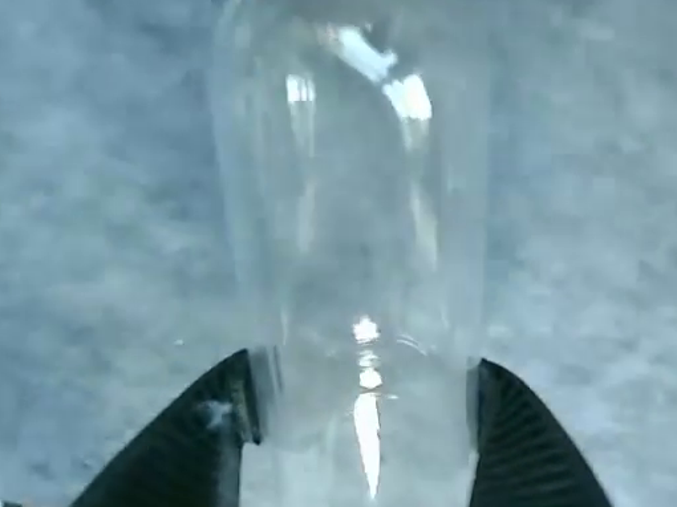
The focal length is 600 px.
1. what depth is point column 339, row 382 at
5.3 inches
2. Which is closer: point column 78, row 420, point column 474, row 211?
point column 474, row 211
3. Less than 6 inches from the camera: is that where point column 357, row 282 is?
yep
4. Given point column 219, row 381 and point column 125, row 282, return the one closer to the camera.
point column 219, row 381
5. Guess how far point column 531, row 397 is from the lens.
4.3 inches
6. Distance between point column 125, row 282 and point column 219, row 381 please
1.5 inches
